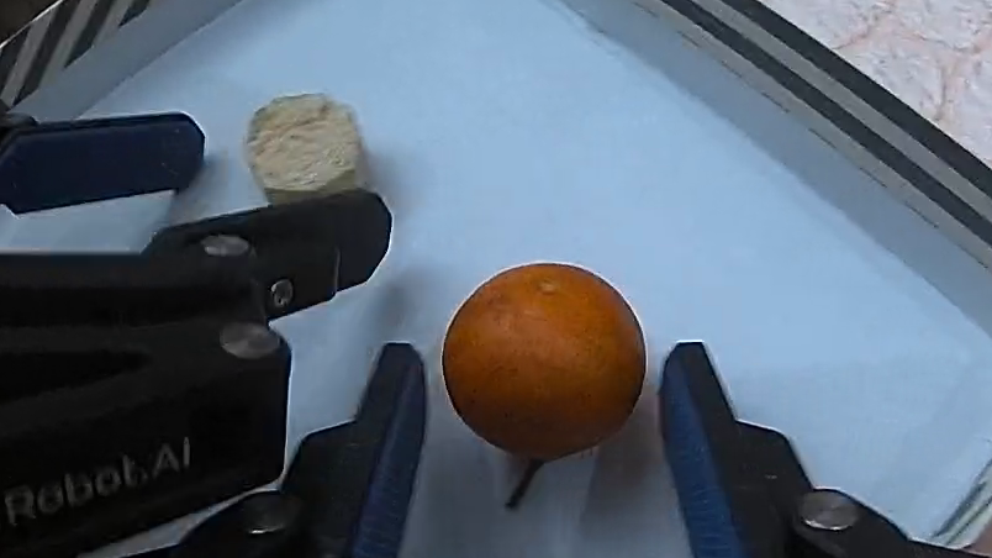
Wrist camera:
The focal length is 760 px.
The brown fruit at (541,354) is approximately 3.1 cm in width.
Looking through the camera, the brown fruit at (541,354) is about 11.0 cm away.
